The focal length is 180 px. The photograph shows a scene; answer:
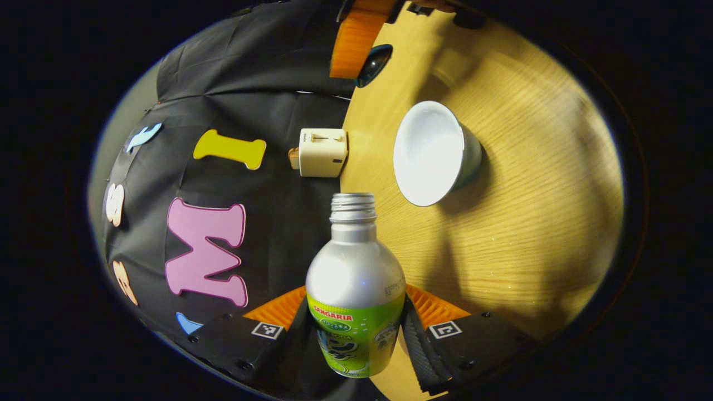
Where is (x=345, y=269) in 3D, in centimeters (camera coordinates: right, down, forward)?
(-0.8, 3.7, 8.5)

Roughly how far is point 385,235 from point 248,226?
15.64 inches

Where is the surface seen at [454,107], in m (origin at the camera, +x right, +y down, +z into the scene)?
(0.105, -0.121, 0.151)

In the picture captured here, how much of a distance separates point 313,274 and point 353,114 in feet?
1.921

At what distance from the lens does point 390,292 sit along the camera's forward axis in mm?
84

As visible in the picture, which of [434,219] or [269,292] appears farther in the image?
[269,292]

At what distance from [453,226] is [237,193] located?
1.902ft

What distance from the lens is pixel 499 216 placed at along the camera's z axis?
115mm

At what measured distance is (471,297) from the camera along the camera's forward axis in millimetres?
128

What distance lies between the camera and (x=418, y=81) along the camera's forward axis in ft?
0.659

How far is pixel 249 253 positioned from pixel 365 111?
54.7 cm

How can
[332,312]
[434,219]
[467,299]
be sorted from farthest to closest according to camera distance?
[434,219] → [467,299] → [332,312]

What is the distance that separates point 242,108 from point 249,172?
0.450 m

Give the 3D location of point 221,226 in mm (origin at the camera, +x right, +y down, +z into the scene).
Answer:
(-400, 75, 403)

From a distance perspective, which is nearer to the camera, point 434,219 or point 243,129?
point 434,219

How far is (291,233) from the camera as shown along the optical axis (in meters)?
0.514

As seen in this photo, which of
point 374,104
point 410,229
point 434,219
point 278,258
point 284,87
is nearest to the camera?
point 434,219

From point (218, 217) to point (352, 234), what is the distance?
52.3 cm

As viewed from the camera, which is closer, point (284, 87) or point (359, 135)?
point (359, 135)

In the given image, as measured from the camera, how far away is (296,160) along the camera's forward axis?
56.3cm

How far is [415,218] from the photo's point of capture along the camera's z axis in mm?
232

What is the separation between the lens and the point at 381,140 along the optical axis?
0.332 meters

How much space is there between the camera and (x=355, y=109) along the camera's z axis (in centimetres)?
51.3
